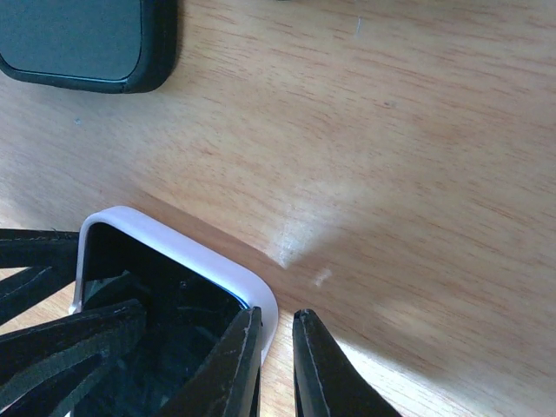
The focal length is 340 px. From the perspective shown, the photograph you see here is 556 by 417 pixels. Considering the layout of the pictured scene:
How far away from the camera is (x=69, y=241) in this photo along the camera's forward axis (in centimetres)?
12.1

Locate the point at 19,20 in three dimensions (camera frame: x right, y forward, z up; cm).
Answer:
(-8.0, 10.6, 5.8)

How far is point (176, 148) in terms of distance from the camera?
0.351 ft

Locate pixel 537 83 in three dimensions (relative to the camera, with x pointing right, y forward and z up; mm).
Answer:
(52, 67, 24)

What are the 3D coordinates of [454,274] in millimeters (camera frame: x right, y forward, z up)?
(44, 82, -17)

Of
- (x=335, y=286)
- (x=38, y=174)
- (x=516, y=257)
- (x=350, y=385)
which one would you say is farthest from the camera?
(x=38, y=174)

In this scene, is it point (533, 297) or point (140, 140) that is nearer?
point (533, 297)

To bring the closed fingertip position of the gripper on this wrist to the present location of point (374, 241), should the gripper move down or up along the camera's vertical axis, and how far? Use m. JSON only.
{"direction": "up", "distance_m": 0.025}

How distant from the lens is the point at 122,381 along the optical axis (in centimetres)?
12.7

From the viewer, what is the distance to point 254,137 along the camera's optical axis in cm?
9.5

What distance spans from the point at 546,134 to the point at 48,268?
5.91 inches

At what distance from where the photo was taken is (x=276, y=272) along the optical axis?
0.103 meters

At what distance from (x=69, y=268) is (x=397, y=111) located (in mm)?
123

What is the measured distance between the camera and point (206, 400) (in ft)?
0.169

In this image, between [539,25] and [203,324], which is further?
[203,324]

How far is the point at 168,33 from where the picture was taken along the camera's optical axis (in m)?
0.091

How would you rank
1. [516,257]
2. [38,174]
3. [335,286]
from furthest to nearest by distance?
[38,174] → [335,286] → [516,257]

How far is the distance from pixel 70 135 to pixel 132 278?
0.058 m

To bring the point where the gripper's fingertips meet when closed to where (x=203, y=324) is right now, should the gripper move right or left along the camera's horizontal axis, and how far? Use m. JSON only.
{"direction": "left", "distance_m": 0.023}

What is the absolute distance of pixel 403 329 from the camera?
91 mm

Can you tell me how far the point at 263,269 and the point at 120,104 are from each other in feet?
0.235

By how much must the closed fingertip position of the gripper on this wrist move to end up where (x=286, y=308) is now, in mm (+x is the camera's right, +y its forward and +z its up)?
(3, 10, 2)

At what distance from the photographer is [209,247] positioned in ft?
0.365

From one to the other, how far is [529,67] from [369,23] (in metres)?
0.034

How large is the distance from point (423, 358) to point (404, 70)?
7.4 centimetres

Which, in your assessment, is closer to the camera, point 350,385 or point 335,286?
point 350,385

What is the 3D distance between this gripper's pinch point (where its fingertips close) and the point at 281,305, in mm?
11
